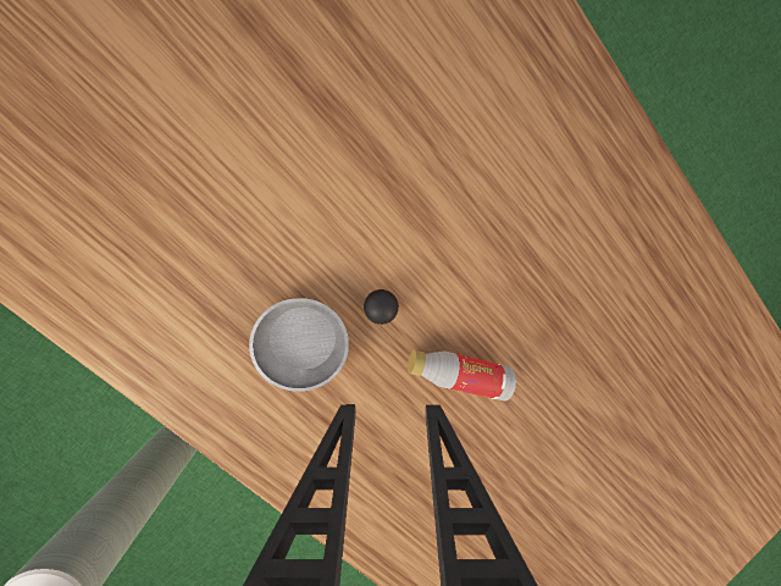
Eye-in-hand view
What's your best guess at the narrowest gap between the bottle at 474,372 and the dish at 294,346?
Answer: 8.2 centimetres
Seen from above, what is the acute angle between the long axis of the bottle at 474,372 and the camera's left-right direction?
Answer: 16 degrees
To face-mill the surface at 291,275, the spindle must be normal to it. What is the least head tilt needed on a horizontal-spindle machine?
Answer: 90 degrees
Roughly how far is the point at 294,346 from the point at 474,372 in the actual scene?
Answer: 22.5 centimetres
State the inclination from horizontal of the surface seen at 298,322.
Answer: 0 degrees
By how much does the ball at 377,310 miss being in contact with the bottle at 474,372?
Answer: 5.0 centimetres
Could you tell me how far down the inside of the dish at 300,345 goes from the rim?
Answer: 2.8 centimetres
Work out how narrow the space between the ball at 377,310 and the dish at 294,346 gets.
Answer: 2.8 centimetres
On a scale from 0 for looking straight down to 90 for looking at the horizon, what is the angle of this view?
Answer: 12 degrees
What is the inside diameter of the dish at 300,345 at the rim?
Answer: 10.4 centimetres
